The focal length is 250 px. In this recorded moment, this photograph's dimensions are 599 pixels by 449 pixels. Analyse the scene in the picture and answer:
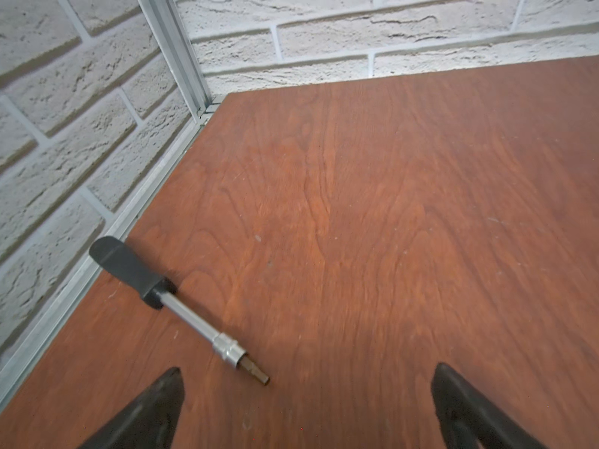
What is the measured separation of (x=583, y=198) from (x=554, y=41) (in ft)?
1.02

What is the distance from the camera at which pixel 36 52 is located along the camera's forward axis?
22.6 centimetres

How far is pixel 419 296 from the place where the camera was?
0.15 metres

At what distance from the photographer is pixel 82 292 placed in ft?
0.81

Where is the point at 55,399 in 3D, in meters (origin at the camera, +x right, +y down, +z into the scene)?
(-0.156, 0.105, 0.168)

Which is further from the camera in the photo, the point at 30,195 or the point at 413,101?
the point at 413,101

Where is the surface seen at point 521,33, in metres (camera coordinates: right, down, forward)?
(0.310, -0.250, 0.336)

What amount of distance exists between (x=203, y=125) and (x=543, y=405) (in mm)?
453

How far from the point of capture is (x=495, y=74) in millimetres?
303

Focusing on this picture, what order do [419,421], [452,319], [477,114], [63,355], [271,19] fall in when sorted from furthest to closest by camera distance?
[271,19] → [477,114] → [63,355] → [452,319] → [419,421]

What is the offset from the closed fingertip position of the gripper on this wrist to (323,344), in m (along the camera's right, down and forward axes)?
(0.010, 0.016, 0.055)

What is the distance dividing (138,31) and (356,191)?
323 millimetres

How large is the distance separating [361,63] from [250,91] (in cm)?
18.2

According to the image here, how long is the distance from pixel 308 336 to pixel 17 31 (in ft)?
1.04

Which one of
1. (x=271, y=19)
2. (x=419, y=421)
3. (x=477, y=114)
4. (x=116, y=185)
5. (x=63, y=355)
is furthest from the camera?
(x=271, y=19)

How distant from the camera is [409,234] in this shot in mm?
184

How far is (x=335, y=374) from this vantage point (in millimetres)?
138

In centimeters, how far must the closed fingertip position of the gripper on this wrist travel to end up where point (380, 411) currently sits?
5.8

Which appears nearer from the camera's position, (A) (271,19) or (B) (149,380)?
(B) (149,380)

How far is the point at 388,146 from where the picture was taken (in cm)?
25.9

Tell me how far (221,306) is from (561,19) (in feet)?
1.74

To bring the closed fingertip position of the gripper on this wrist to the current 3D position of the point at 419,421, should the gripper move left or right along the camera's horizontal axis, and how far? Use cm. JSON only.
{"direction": "right", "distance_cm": 5.3}

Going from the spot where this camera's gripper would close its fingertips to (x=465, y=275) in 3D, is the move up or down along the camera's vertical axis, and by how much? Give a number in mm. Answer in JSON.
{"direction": "up", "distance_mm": 21}

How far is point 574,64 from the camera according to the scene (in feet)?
0.92

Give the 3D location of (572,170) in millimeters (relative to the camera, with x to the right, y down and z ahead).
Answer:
(220, -41, 191)

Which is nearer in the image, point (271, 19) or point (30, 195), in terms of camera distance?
point (30, 195)

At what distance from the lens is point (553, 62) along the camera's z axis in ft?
0.96
